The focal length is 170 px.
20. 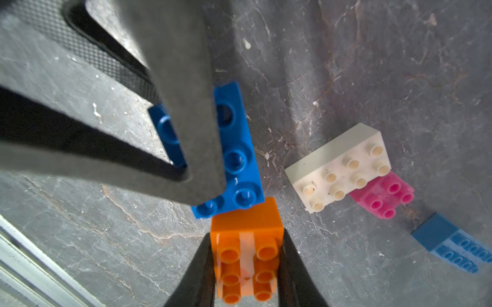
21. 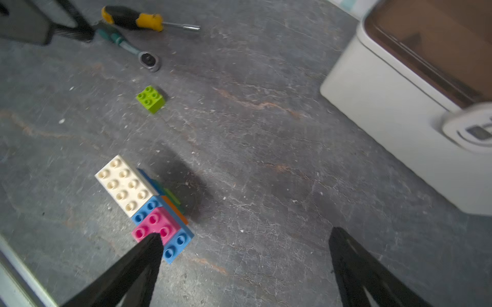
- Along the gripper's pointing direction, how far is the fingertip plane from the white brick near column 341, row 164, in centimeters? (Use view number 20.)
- 4 centimetres
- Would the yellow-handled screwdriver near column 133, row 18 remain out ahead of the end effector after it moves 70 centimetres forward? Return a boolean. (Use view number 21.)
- false
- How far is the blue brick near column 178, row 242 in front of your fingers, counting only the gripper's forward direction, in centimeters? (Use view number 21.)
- 6 centimetres
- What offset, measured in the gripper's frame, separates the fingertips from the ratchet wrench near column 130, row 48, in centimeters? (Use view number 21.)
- 22 centimetres to the left, 10 centimetres up, 31 centimetres forward
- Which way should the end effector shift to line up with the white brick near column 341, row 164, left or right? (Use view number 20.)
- right
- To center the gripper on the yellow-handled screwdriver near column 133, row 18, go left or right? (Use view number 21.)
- left
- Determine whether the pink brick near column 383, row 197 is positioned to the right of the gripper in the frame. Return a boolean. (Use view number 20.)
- true
